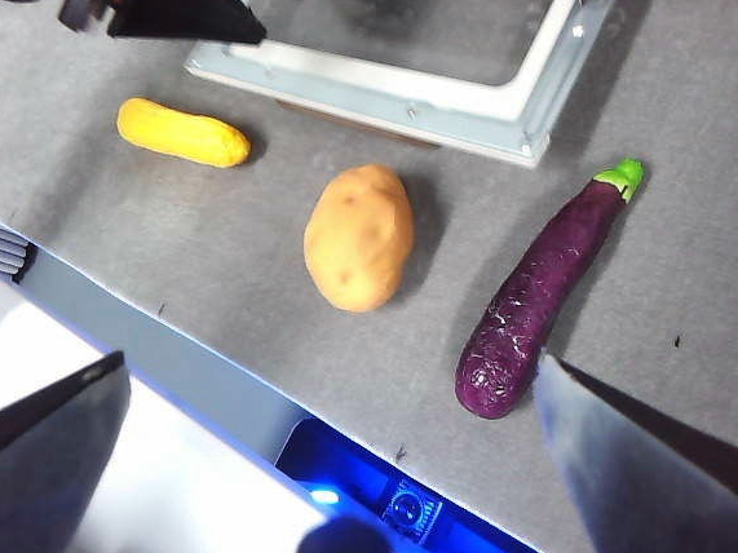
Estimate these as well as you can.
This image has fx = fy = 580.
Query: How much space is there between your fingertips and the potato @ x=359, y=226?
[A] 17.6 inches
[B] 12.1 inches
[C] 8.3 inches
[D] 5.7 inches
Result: C
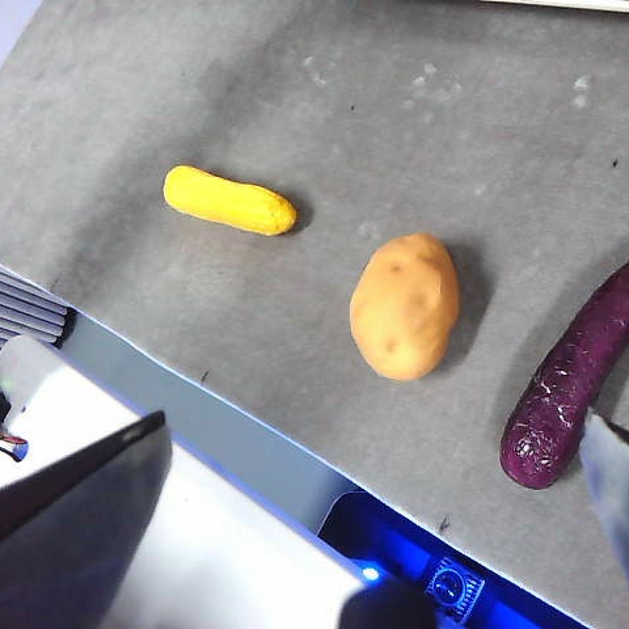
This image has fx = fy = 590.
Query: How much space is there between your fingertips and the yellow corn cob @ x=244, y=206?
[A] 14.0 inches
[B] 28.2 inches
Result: A
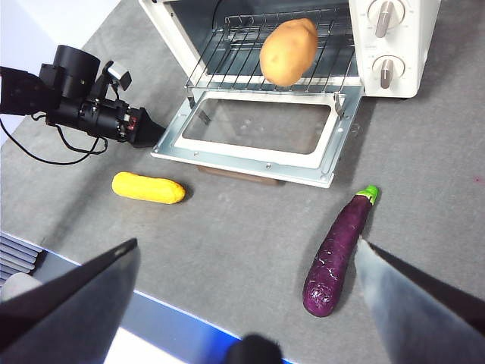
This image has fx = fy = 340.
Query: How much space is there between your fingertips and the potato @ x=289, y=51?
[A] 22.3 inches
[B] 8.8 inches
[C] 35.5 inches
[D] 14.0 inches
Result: D
